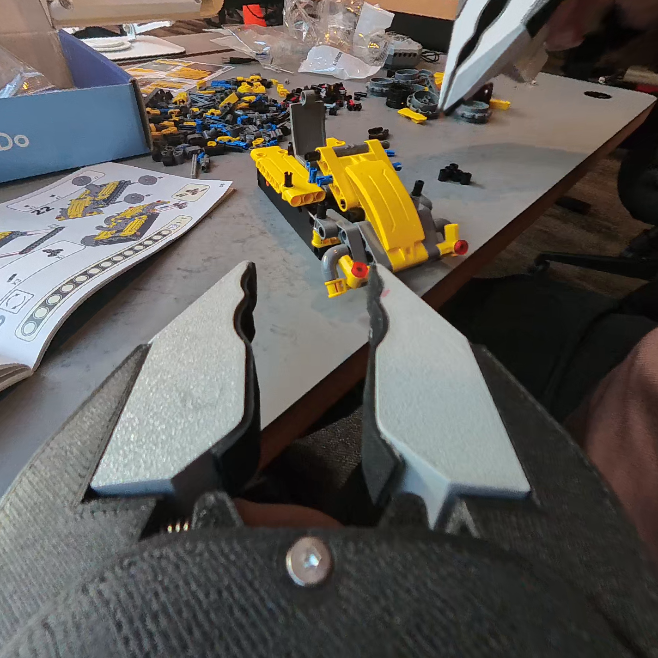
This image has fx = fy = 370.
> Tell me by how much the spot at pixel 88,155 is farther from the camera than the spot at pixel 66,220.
5.3 cm
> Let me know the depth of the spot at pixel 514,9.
23.0 cm
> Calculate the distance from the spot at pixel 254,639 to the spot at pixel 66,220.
26.0 cm
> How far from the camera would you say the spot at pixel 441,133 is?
38.6 cm
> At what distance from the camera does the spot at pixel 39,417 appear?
14.4 cm
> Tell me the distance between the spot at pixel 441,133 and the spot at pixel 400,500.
41.5 cm
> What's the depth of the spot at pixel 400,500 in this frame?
6.3 cm
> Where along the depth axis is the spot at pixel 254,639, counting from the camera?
4.6 cm
